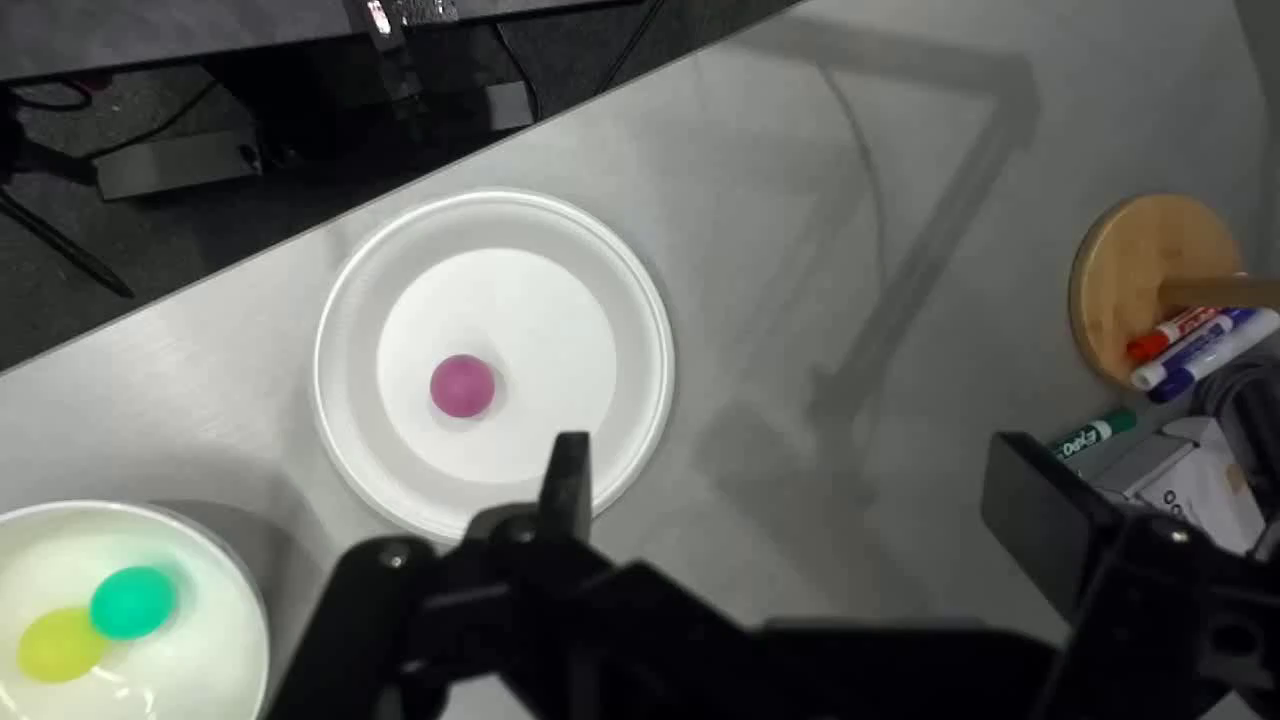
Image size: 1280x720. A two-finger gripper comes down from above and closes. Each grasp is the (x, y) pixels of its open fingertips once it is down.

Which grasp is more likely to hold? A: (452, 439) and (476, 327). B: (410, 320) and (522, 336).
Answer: A

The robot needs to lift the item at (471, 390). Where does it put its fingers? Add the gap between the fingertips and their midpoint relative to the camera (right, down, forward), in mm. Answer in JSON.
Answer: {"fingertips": [[416, 381], [508, 384]], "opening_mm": 57, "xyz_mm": [-113, 13, 466]}

